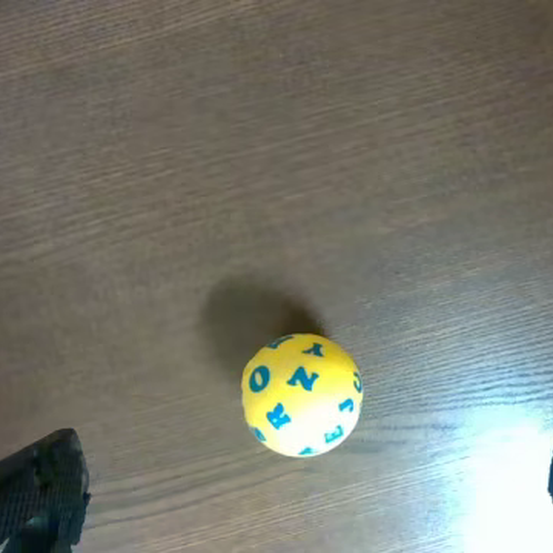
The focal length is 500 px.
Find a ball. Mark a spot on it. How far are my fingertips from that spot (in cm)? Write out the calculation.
Where the fingertips would meet: pixel (323, 457), depth ~ 9.5 cm
Ball: pixel (303, 384), depth ~ 24.6 cm
Forward = object depth - fingertip depth = 24.6 - 9.5 = 15.1 cm
Right of the fingertips ~ -1.0 cm
Down from the fingertips ~ 1.9 cm
Distance = sqrt(forward**2 + right**2 + down**2) = sqrt(15.1**2 + (-1.0)**2 + 1.9**2) = 15.3 cm
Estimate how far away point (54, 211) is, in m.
0.285
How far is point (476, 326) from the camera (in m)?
0.313
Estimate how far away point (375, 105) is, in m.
0.291
